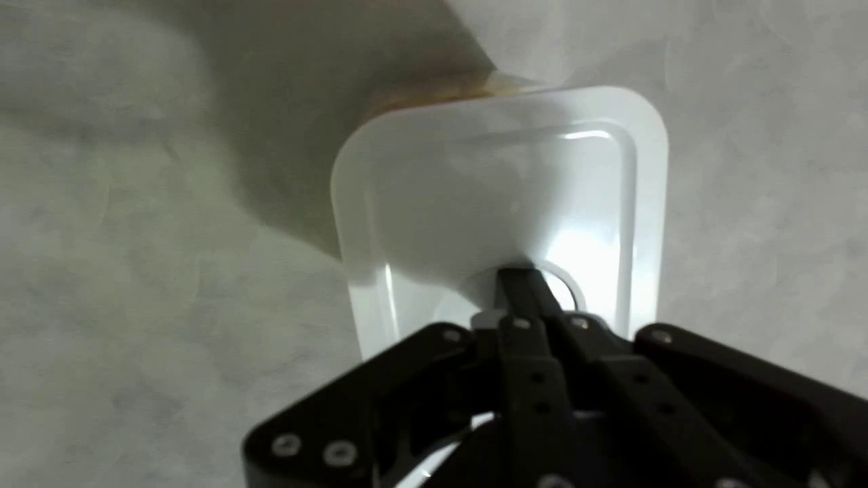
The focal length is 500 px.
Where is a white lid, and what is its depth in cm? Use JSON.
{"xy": [468, 183], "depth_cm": 15.8}
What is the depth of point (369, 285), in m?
0.17
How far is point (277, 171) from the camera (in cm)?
30.6
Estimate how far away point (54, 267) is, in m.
0.32
